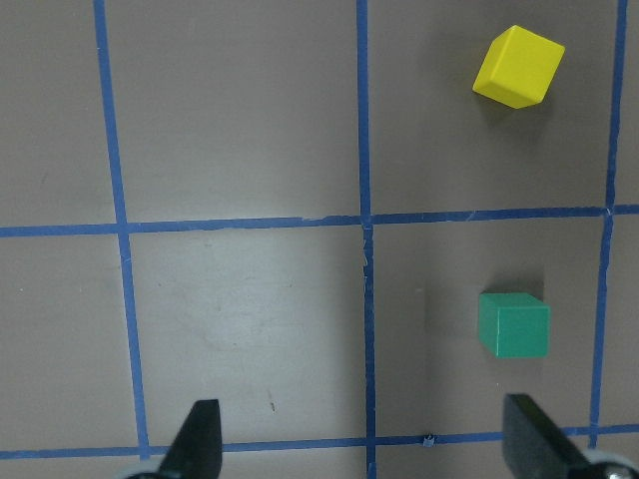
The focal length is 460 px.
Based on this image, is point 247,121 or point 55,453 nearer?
point 247,121

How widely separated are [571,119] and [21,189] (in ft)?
1.763

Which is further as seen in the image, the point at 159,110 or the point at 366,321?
the point at 366,321

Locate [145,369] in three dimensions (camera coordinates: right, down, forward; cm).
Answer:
(-18.3, 13.3, 48.0)

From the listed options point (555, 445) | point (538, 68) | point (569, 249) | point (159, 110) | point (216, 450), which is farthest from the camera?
point (569, 249)

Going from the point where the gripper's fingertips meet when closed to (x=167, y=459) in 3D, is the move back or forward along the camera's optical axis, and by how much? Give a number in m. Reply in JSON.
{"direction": "back", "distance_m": 0.047}

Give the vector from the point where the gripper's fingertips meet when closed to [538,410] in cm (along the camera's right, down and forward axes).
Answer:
(4.9, -1.0, -3.0)

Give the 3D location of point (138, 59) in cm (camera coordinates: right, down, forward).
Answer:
(-17.1, -17.0, 43.2)

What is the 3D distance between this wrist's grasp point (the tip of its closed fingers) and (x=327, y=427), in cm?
36.2

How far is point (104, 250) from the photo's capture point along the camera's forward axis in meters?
0.459

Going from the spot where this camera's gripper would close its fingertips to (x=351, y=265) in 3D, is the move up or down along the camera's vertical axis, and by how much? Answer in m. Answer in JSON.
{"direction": "up", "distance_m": 0.033}

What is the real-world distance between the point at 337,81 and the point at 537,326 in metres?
0.295

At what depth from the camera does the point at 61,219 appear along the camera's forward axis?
17.85 inches

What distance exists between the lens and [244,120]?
442 mm

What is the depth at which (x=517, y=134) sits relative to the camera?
1.473 feet

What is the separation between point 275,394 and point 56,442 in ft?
0.784

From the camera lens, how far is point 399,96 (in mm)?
441

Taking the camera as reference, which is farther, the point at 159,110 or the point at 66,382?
the point at 66,382

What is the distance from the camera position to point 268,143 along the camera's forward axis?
1.464 feet

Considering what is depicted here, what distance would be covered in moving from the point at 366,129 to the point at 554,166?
0.618 feet

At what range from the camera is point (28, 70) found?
431mm

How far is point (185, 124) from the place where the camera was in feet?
1.450

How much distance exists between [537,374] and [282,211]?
0.318 metres

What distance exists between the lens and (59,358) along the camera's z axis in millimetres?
476

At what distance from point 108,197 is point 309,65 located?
232 mm

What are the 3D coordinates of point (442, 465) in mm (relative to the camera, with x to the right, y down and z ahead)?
(131, 244, 503)

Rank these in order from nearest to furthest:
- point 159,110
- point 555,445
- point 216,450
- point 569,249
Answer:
point 555,445 < point 216,450 < point 159,110 < point 569,249
